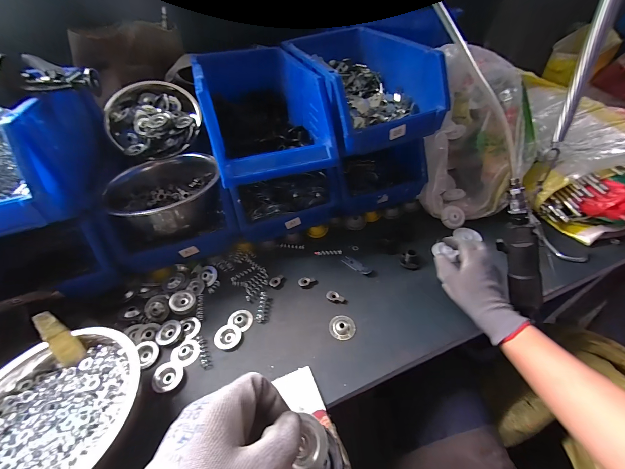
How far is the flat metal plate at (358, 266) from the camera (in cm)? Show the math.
Opposite edges: (342, 257), (370, 274)
Physical size ≈ 6.3 cm
Apparent size = √((370 − 342)² + (274 − 257)²) = 33 px
Focal length ≈ 270 px
Distance from the camera = focal length × physical size ÷ apparent size = 270 × 6.3 ÷ 33 = 51.5 cm
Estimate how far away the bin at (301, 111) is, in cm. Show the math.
Opposite edges: (250, 48), (277, 177)
Physical size ≈ 25.5 cm
Apparent size = √((277 − 250)² + (177 − 48)²) = 132 px
Distance from the camera = focal length × physical size ÷ apparent size = 270 × 25.5 ÷ 132 = 52.2 cm
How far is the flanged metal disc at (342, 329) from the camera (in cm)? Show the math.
Opposite edges: (328, 328), (356, 328)
Physical size ≈ 4.3 cm
Apparent size = 356 − 328 = 28 px
Distance from the camera = focal length × physical size ÷ apparent size = 270 × 4.3 ÷ 28 = 41.5 cm
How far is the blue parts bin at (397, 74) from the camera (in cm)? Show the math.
Opposite edges: (286, 50), (439, 50)
Physical size ≈ 31.5 cm
Apparent size = 439 − 286 = 153 px
Distance from the camera = focal length × physical size ÷ apparent size = 270 × 31.5 ÷ 153 = 55.6 cm
